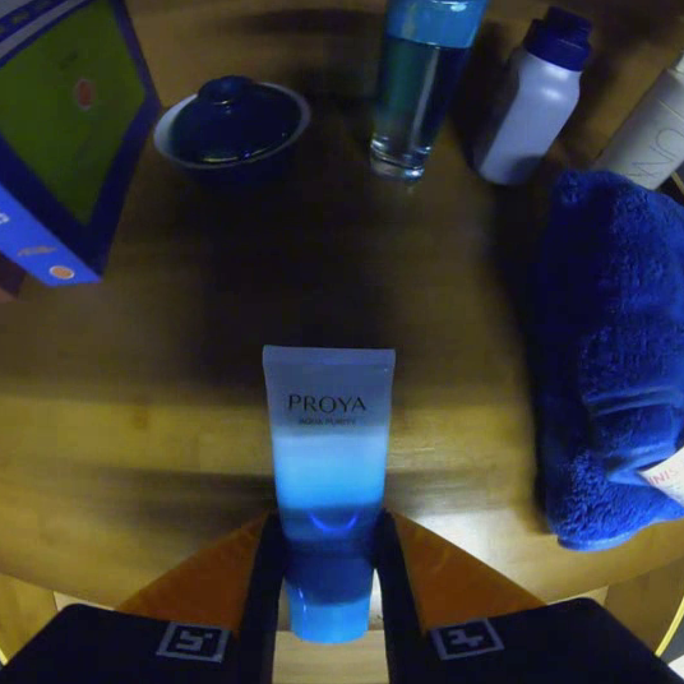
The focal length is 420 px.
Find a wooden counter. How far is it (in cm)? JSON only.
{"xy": [120, 423], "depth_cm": 16.8}
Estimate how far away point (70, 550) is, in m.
0.150
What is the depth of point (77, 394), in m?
0.172
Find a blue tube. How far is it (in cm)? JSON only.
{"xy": [327, 456], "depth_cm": 11.8}
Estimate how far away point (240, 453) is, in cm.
16.5
